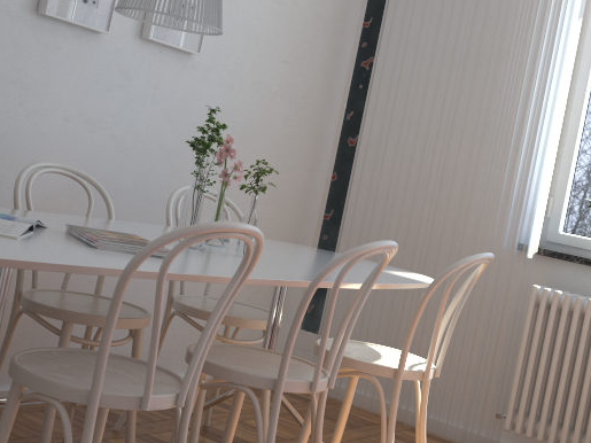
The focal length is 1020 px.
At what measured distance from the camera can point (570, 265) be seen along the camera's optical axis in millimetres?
4430

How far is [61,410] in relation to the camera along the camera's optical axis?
2.17 m

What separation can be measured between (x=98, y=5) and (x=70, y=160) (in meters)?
0.58

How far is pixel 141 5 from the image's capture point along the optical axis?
279 cm

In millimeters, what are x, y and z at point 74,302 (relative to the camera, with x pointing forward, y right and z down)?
(3213, -688, 249)

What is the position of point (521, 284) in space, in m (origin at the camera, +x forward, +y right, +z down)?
(4.47, 0.99, 0.27)

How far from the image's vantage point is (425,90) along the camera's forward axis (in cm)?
481

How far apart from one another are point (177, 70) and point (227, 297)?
2.06m

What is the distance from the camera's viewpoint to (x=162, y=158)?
166 inches

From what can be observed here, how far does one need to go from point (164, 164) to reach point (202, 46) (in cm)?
51

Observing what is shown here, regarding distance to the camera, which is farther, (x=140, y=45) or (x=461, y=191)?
(x=461, y=191)

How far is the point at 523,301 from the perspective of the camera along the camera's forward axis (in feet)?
14.6

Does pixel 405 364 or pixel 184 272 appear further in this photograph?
pixel 405 364

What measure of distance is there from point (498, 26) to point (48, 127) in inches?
83.3

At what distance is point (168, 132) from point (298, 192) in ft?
3.31

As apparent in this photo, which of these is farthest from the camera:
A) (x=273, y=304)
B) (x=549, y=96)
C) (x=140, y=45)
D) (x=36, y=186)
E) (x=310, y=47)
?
(x=310, y=47)

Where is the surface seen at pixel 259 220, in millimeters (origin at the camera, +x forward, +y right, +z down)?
(4817, -167, -5)

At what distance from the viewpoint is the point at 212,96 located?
14.4 ft

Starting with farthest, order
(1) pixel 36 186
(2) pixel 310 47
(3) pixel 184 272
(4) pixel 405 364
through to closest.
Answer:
1. (2) pixel 310 47
2. (1) pixel 36 186
3. (4) pixel 405 364
4. (3) pixel 184 272

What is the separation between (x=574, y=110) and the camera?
4690mm

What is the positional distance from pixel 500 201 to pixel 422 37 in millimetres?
906

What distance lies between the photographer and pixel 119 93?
155 inches
